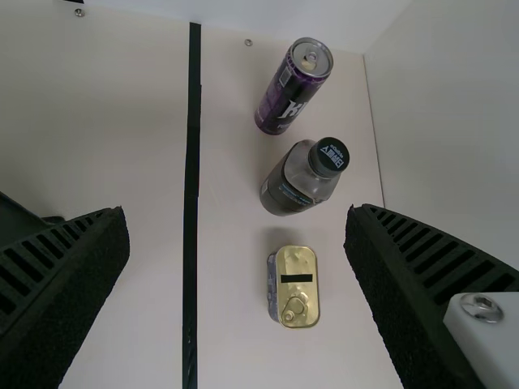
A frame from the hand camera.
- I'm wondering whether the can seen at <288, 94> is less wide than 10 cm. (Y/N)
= Y
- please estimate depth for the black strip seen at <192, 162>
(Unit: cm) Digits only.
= 45.2
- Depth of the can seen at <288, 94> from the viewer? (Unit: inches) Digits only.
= 15.7
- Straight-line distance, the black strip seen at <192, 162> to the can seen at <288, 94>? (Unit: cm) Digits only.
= 16.2
